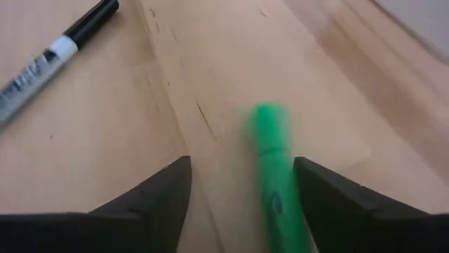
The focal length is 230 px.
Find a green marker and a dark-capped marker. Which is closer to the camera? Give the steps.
Green marker: pixel (287, 234), depth ≈ 9.0 cm
Dark-capped marker: pixel (35, 76), depth ≈ 12.4 cm
Comparison: 9.0 < 12.4
Answer: green marker
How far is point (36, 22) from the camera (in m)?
0.14
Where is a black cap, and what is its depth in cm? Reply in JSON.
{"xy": [81, 31], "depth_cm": 13.8}
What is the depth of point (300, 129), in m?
0.12
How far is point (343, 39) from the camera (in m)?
0.16
